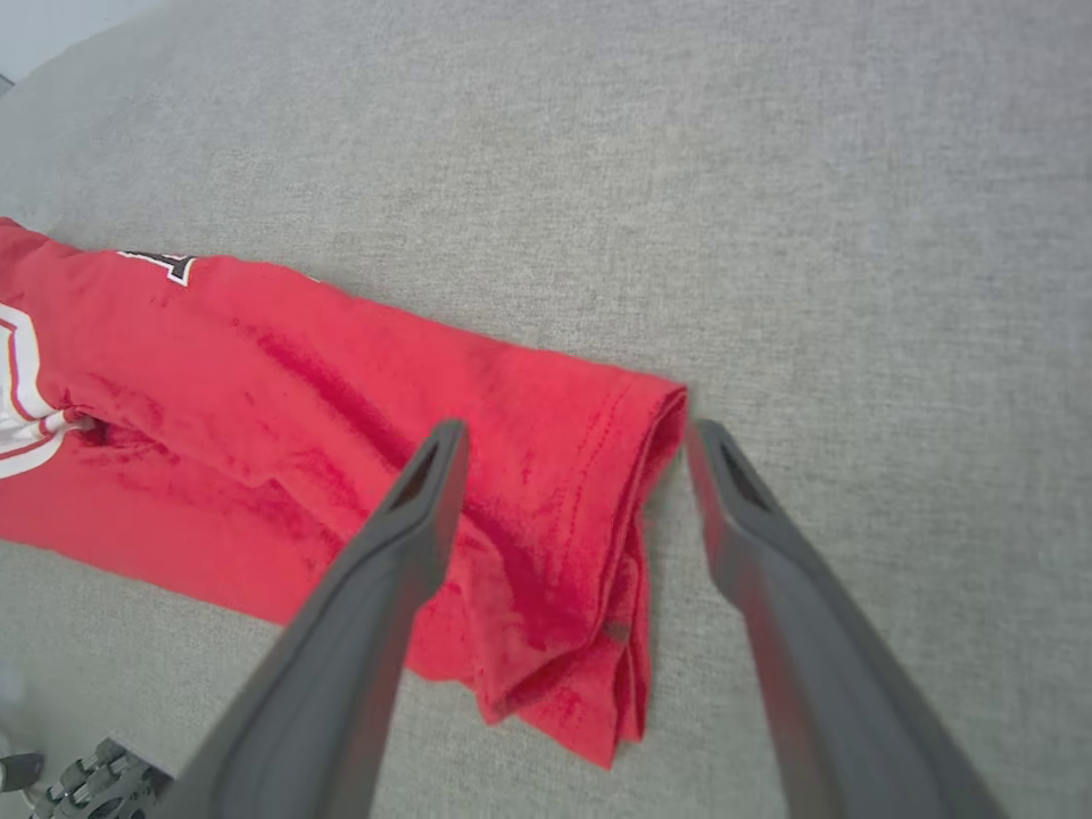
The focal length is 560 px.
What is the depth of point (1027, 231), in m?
0.153
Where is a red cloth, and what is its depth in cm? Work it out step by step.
Pixel: (228, 396)
Opposite edges: (261, 617), (370, 302)
Size in pixels = √((370 - 261)² + (617 - 302)²) = 333 px
Physical size ≈ 12.6 cm
Distance = focal length × physical size / size in pixels = 560 × 12.6 / 333 = 21.2 cm
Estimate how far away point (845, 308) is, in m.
0.164
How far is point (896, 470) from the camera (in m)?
0.150
